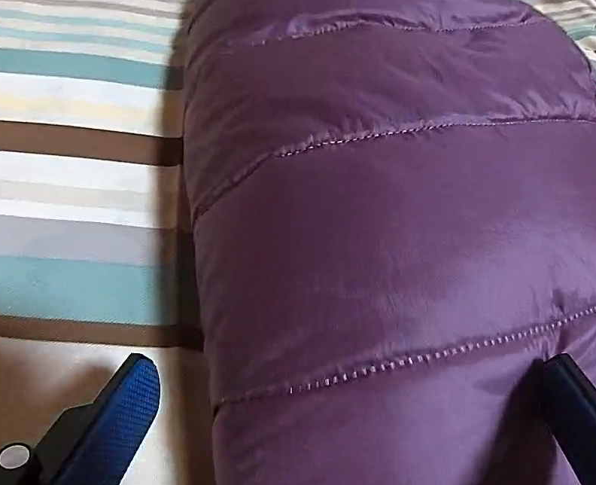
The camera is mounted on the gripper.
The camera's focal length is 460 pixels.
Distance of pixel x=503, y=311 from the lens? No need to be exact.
I'd say 107 millimeters.
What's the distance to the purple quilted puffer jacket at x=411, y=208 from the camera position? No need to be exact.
118 millimeters, roughly.
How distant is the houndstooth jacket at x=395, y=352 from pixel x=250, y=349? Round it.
There isn't a houndstooth jacket in this view.
